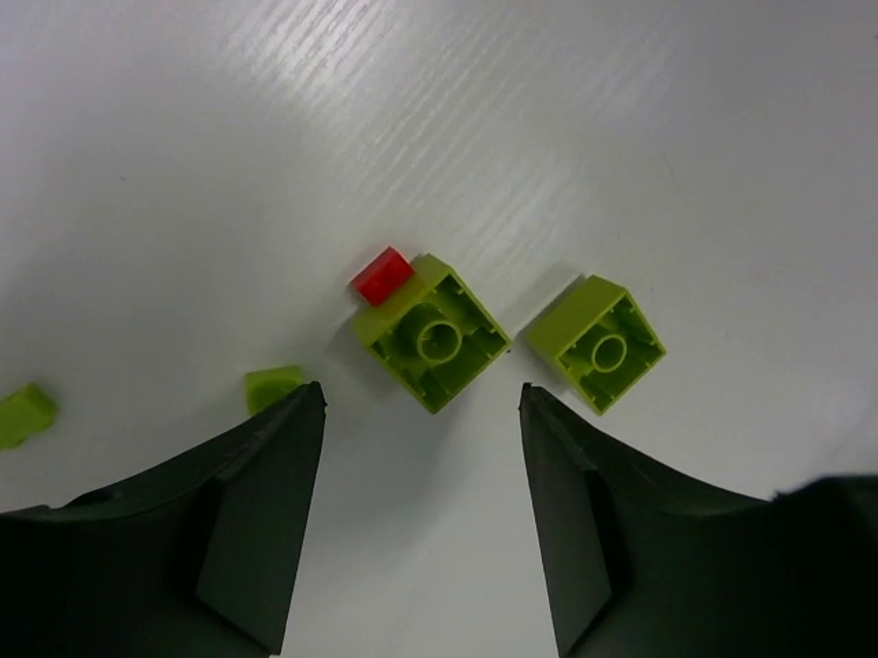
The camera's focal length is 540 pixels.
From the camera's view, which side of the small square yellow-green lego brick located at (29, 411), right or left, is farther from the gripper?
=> Left
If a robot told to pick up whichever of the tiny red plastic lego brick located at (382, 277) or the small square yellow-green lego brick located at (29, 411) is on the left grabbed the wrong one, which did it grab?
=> The tiny red plastic lego brick
